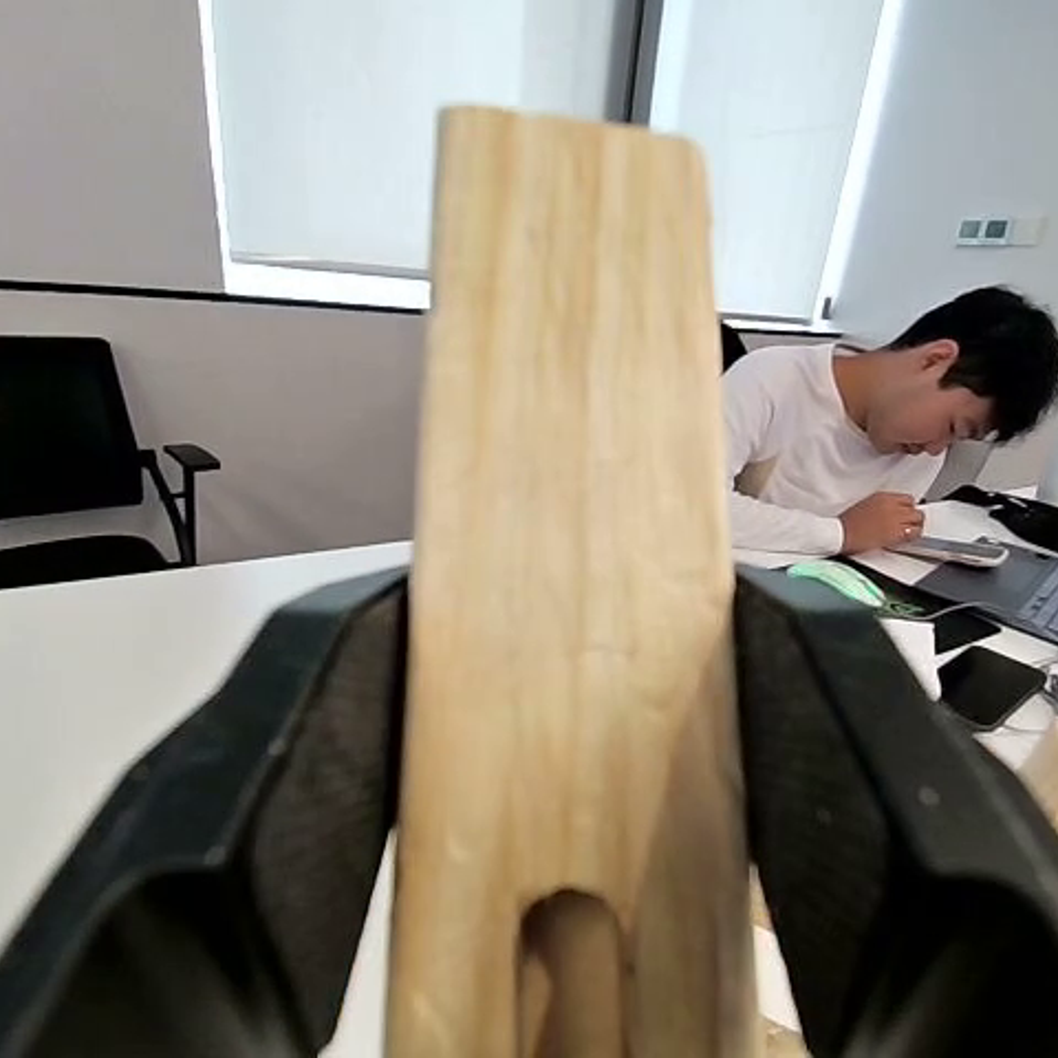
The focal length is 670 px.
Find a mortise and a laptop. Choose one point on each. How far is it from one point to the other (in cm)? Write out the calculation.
Mortise: at (569, 935), depth ≈ 7.3 cm
Laptop: at (1050, 596), depth ≈ 92.5 cm
Gap across the image ≈ 69.0 cm
Depth gap = 92.5 - 7.3 = 85.2 cm
Distance = √(gap across the image² + depth gap²) = √(69.0² + 85.2²) = 109.6 cm
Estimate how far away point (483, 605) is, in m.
0.083
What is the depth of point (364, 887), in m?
0.070
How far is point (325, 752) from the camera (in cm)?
6.4
